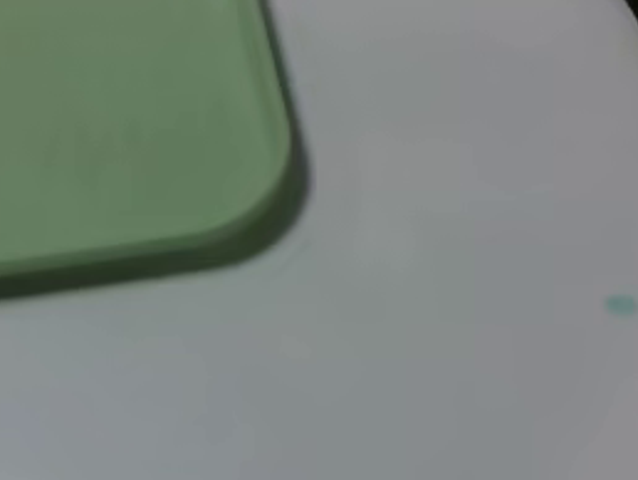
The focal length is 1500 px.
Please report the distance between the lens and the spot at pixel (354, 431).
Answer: 13.9 in
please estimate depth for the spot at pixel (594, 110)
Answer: 16.1 in
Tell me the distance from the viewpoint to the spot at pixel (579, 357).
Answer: 14.5 in
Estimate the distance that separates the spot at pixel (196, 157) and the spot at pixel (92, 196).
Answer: 1.1 in
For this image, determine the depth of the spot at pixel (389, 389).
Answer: 14.2 in
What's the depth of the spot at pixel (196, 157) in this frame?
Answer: 15.2 in
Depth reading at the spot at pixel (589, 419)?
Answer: 14.1 in
